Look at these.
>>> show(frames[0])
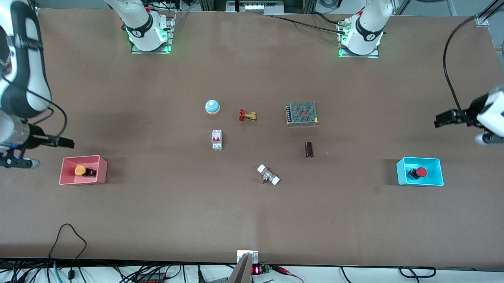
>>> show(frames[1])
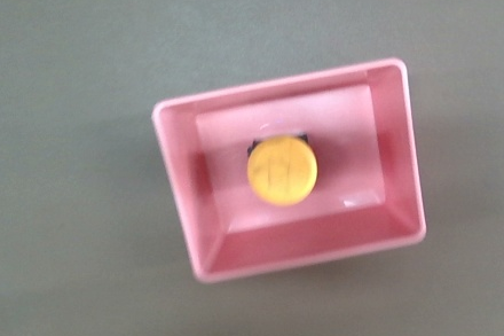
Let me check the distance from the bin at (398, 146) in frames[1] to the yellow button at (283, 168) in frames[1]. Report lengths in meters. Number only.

0.084

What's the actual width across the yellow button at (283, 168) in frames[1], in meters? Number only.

0.039

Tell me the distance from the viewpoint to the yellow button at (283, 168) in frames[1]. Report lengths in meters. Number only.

0.247

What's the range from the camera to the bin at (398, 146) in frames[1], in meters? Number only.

0.286

